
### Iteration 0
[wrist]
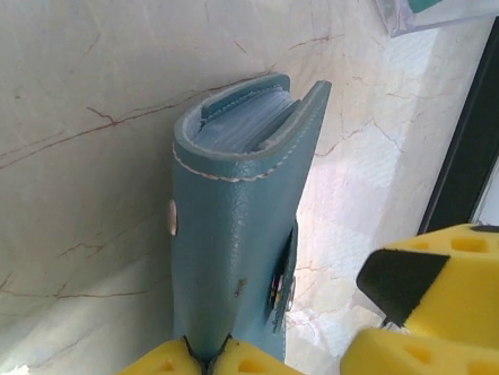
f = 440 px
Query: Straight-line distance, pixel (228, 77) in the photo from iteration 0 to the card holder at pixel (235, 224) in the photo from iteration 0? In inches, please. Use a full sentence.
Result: Measured point to point, pixel (228, 77) in the photo from iteration 0 and the card holder at pixel (235, 224) in the photo from iteration 0 are 2.2 inches apart.

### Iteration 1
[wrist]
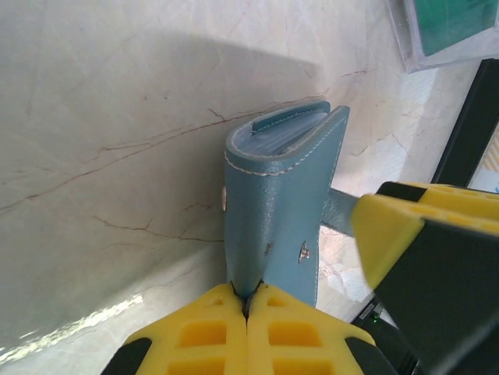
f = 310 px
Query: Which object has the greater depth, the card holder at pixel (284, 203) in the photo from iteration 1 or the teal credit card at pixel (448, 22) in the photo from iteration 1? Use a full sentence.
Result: Of the card holder at pixel (284, 203) in the photo from iteration 1 and the teal credit card at pixel (448, 22) in the photo from iteration 1, the one sitting further away is the teal credit card.
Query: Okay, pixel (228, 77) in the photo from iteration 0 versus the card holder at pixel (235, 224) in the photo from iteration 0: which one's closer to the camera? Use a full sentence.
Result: Of pixel (228, 77) in the photo from iteration 0 and the card holder at pixel (235, 224) in the photo from iteration 0, the shallower in depth is the card holder at pixel (235, 224) in the photo from iteration 0.

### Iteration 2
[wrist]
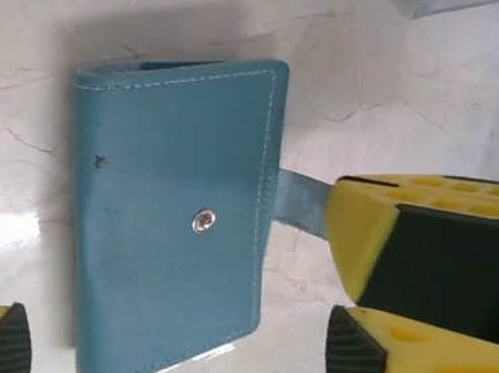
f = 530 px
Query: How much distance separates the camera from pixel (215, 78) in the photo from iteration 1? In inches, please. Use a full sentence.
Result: The range from the camera to pixel (215, 78) in the photo from iteration 1 is 3.3 inches.
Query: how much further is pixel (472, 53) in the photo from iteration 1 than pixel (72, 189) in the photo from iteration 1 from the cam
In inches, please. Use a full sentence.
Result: Subtracting the depth of pixel (72, 189) in the photo from iteration 1 from that of pixel (472, 53) in the photo from iteration 1 gives 4.1 inches.
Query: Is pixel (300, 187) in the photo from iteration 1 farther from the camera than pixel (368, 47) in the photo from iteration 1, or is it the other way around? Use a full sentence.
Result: Out of pixel (300, 187) in the photo from iteration 1 and pixel (368, 47) in the photo from iteration 1, the one further from the camera is pixel (368, 47) in the photo from iteration 1.
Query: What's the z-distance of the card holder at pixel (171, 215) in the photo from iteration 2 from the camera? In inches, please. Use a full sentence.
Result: The card holder at pixel (171, 215) in the photo from iteration 2 sits 6.4 inches from the camera.
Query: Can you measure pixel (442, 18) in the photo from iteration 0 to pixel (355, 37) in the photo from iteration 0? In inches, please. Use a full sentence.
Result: Between pixel (442, 18) in the photo from iteration 0 and pixel (355, 37) in the photo from iteration 0, the distance is 1.9 inches.
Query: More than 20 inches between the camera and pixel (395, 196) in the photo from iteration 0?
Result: no
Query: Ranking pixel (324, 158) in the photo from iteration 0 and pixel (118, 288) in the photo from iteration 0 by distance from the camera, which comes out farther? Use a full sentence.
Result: From the camera's viewpoint, the farther of pixel (324, 158) in the photo from iteration 0 and pixel (118, 288) in the photo from iteration 0 is pixel (324, 158) in the photo from iteration 0.
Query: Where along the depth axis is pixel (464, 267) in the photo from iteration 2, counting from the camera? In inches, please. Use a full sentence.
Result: Pixel (464, 267) in the photo from iteration 2 appears at a camera distance of 6.0 inches.
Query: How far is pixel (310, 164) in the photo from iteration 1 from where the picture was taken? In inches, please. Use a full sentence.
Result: The depth of pixel (310, 164) in the photo from iteration 1 is 3.7 inches.
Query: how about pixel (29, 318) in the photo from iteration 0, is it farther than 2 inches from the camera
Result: yes
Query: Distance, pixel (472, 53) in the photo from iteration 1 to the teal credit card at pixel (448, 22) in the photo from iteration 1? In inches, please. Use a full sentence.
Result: The Euclidean distance from pixel (472, 53) in the photo from iteration 1 to the teal credit card at pixel (448, 22) in the photo from iteration 1 measures 1.2 inches.
